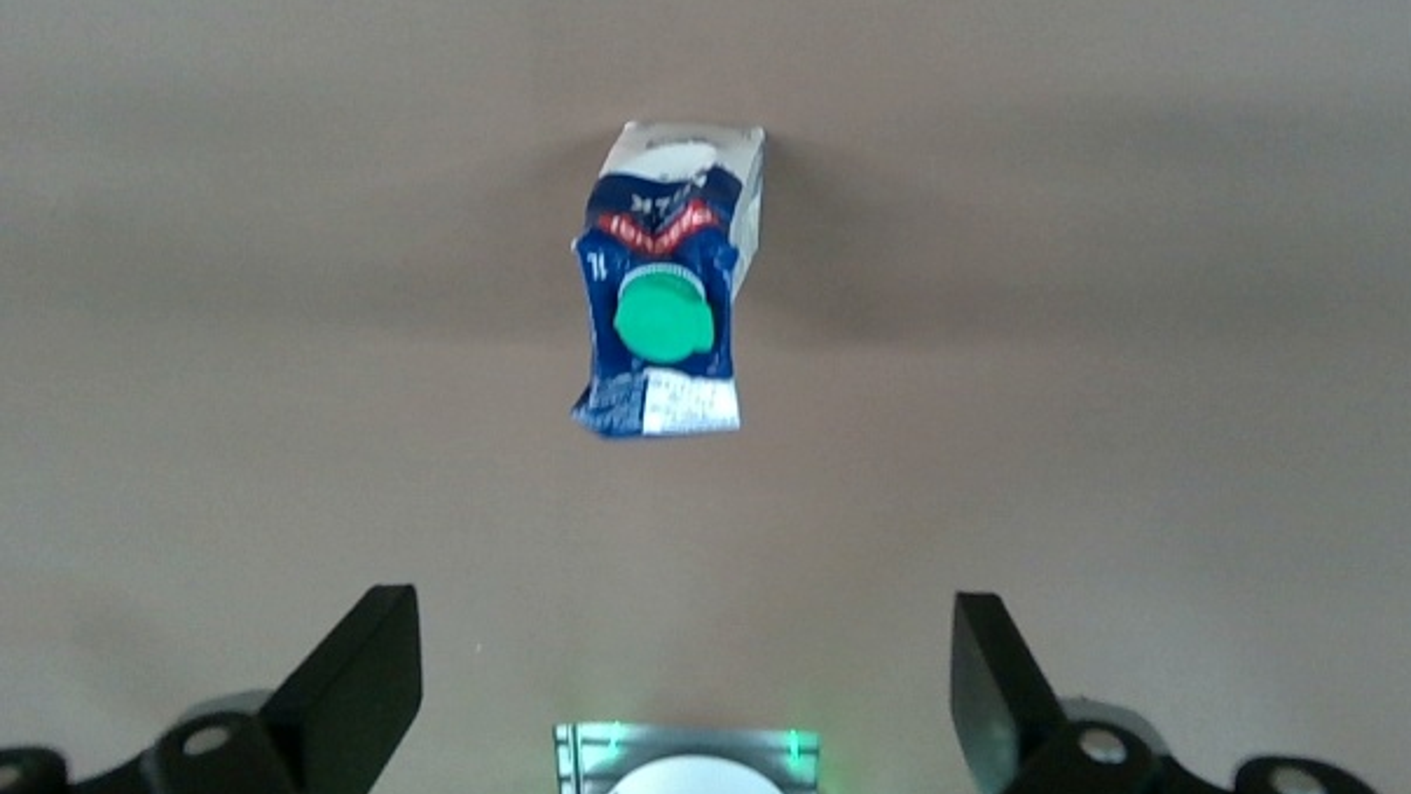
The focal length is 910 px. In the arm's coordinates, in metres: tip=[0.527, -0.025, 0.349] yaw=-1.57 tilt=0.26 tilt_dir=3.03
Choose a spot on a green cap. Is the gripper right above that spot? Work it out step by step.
Green cap: at (663, 322)
Where the gripper would land: (732, 278)
Error right in the image ≈ -0.024 m
Error up in the image ≈ -0.011 m
Image right, in the arm's axes = (cos(yaw), sin(yaw)) = (cos(-1.57), sin(-1.57)) = (0.001, -1.000)
Image up, in the arm's axes = (-sin(yaw), cos(yaw)) = (1.000, 0.001)
Move = error right × image right + error up × image up = -0.024 × (0.001, -1.000) + (-0.011) × (1.000, 0.001) = (-0.011, 0.024) m
Goal = tip + move = (0.527, -0.025) + (-0.011, 0.024) = (0.516, -0.001) m
Distance to move = √((-0.011)² + 0.024²) = 0.026 m
Lined up (within 0.02 m)? 0.026 ≥ 0.02, so no
